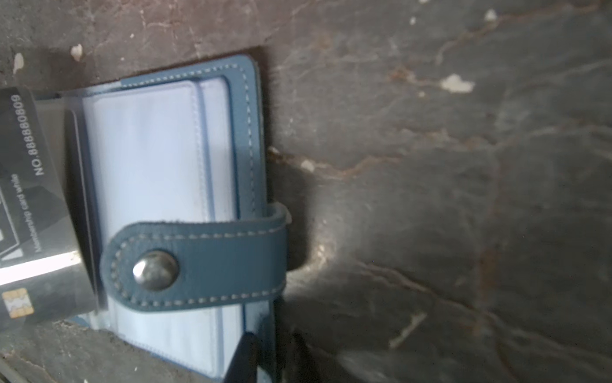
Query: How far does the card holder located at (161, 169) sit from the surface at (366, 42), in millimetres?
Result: I get 74 mm.
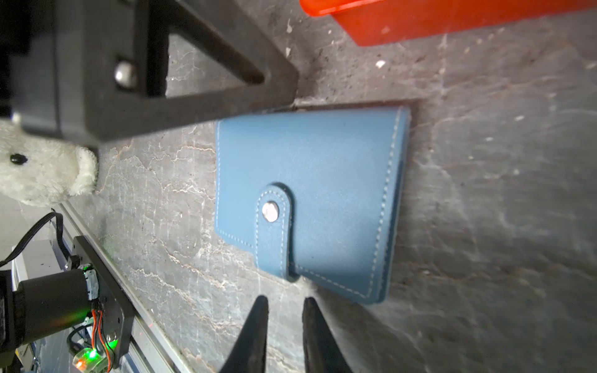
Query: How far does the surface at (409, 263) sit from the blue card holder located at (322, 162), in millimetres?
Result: I get 55 mm.
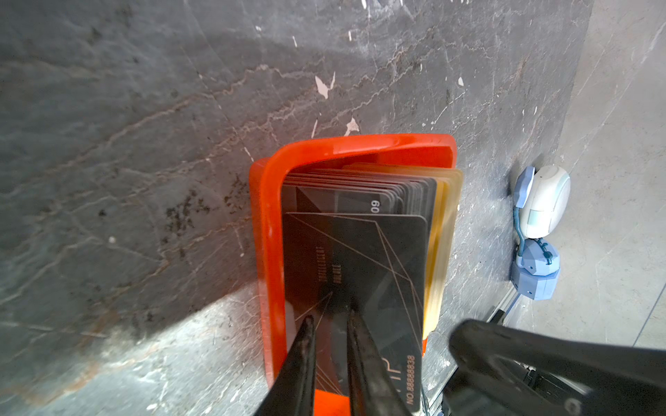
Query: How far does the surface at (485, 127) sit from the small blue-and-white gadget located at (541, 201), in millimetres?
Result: I get 195 mm.
